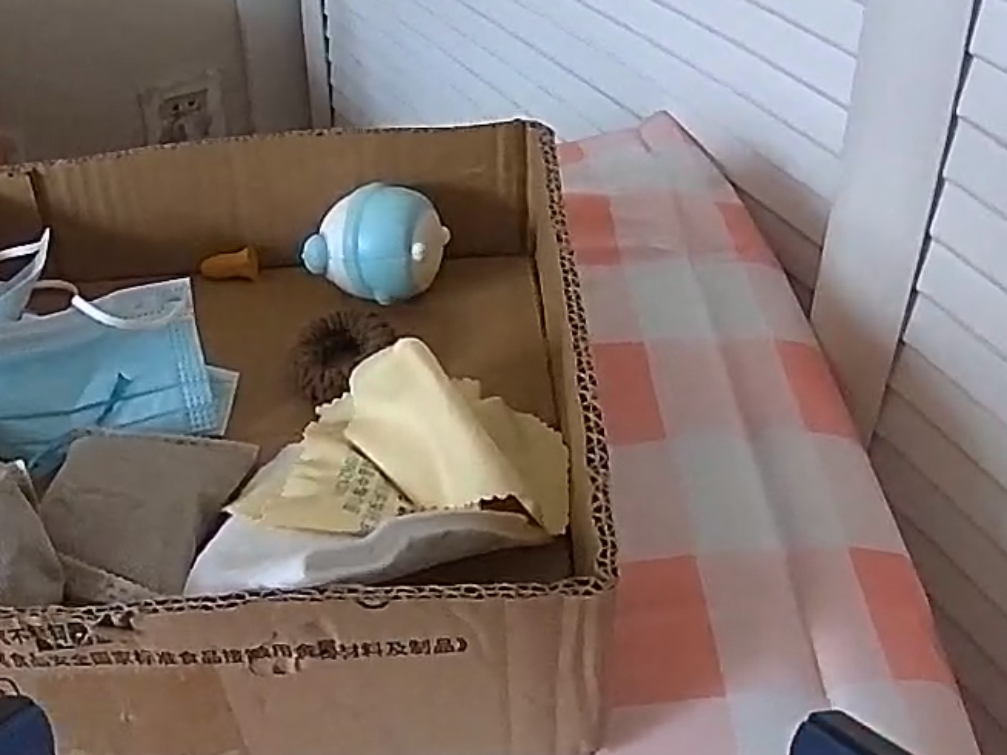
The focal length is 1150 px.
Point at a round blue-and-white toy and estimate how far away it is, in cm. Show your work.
Pixel: (380, 239)
Edges: (328, 211), (437, 272)
Apparent size = √((437 − 328)² + (272 − 211)²) = 125 px
True size ≈ 4.8 cm
Depth = focal length × true size ÷ apparent size = 1150 × 4.8 ÷ 125 = 44.2 cm
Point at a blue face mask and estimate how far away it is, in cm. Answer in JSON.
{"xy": [89, 380], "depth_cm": 38.6}
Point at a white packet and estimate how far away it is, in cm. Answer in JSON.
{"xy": [340, 548], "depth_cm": 27.3}
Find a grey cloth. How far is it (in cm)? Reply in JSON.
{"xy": [142, 508], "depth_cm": 34.0}
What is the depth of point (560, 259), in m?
0.369
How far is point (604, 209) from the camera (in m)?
0.518
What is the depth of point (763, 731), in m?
0.317
